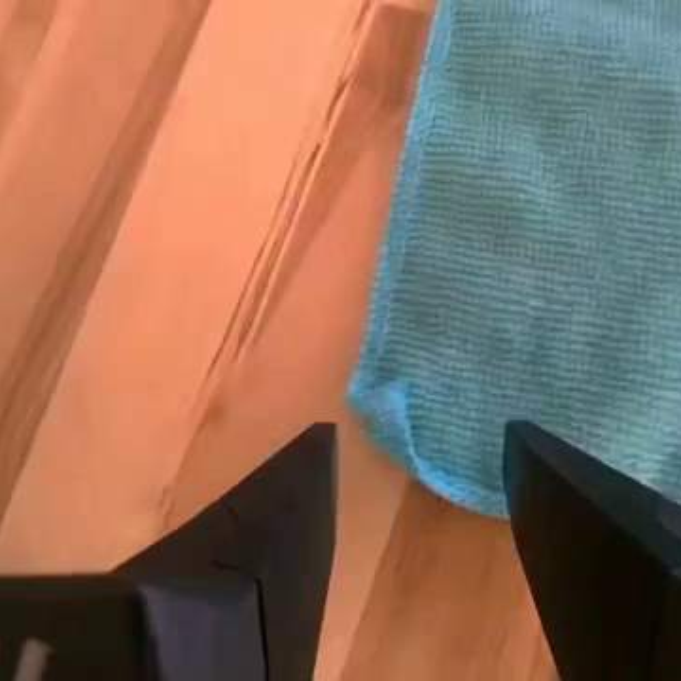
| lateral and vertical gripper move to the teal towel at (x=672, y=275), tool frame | right by 5.7 cm, up by 2.3 cm |
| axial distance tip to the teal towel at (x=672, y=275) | 3.2 cm |
